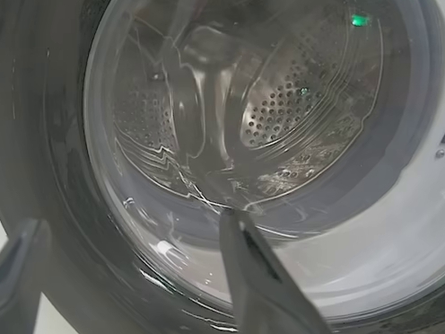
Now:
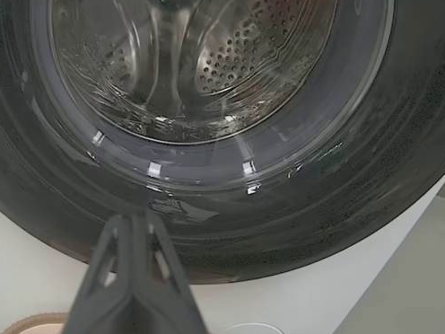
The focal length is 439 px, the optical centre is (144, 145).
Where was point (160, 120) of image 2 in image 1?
[208, 177]
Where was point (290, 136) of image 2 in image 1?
[347, 184]
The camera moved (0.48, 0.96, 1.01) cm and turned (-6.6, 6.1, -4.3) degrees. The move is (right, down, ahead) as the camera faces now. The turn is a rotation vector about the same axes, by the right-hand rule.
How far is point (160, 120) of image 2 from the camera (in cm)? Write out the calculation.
In image 1: (208, 177)
Lens distortion: small
Corrected for the turn = (208, 177) rotated by (6.6, -6.1, 4.3) degrees = (160, 129)
Disparity in y = 129 - 120 = 9 px, too small to triangulate
Depth ≈ 42.8 cm
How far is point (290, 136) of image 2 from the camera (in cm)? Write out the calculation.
In image 1: (347, 184)
Lens distortion: small
Corrected for the turn = (347, 184) rotated by (6.6, -6.1, 4.3) degrees = (290, 145)
Disparity in y = 145 - 136 = 9 px, too small to triangulate
Depth ≈ 42.1 cm
